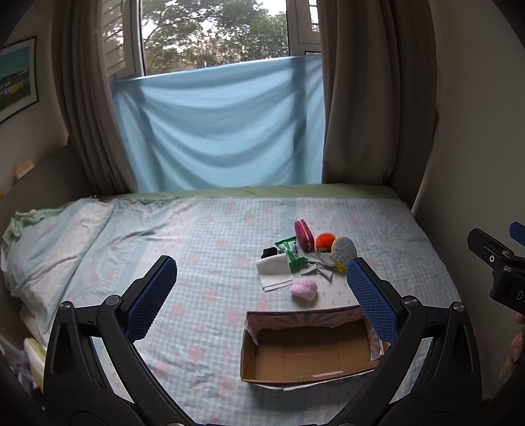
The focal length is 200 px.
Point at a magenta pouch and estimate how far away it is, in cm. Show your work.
Position in the image: (304, 235)
Edges: (300, 219), (308, 252)
Apparent size = √((308 − 300)² + (252 − 219)²) = 34 px
Real size ≈ 11.5 cm
Distance from the camera = focal length × real size / apparent size = 200 × 11.5 / 34 = 67.6 cm
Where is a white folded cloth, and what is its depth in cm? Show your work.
Position in the image: (274, 273)
Edges: (258, 277), (289, 267)
Apparent size = √((289 − 258)² + (277 − 267)²) = 33 px
Real size ≈ 10.1 cm
Distance from the camera = focal length × real size / apparent size = 200 × 10.1 / 33 = 61.2 cm
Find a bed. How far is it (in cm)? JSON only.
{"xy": [197, 249], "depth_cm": 70.1}
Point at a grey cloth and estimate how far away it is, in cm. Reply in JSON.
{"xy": [320, 266], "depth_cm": 60.4}
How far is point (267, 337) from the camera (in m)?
0.432
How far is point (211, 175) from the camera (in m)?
1.230
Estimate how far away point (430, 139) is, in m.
0.702
